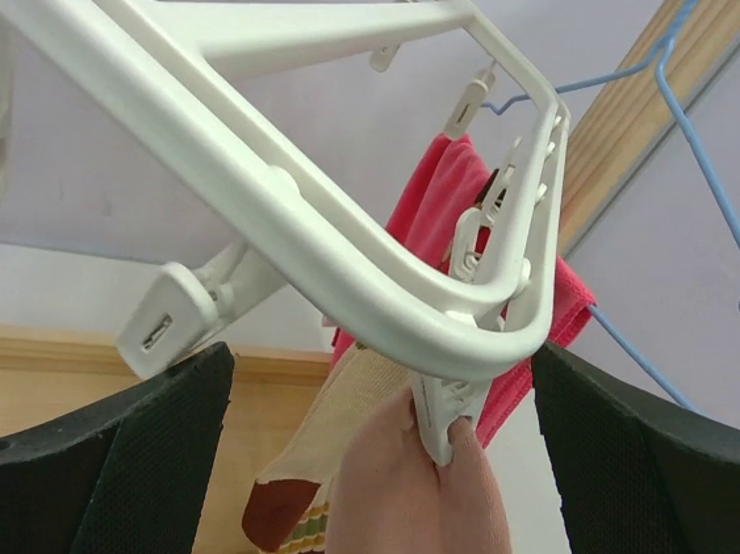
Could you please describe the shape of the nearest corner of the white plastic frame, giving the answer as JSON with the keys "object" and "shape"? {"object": "nearest corner of the white plastic frame", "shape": "rounded"}
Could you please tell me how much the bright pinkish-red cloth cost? I'm sorry, but the photo doesn't show what the cloth cost, so I can't tell.
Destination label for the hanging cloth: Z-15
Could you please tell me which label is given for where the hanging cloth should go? The label given for the hanging cloth is Z-15.
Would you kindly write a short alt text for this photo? Close-up from below of a white plastic hanging rack with clips holding several fabric items, with dark gripper fingers at the lower edges.
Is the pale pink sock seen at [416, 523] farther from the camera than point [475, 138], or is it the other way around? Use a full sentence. Given the pale pink sock seen at [416, 523] and point [475, 138], the farther one from the lens is point [475, 138].
